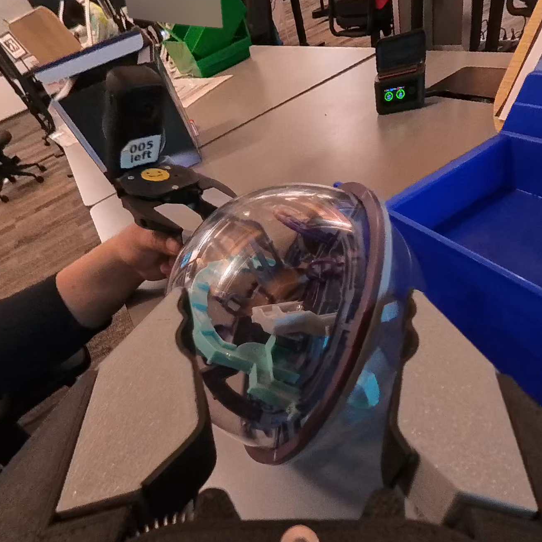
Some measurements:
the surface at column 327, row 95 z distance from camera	748mm
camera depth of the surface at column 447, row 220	345mm
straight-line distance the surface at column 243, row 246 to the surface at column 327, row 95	686mm
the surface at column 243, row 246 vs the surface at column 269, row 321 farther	the surface at column 243, row 246
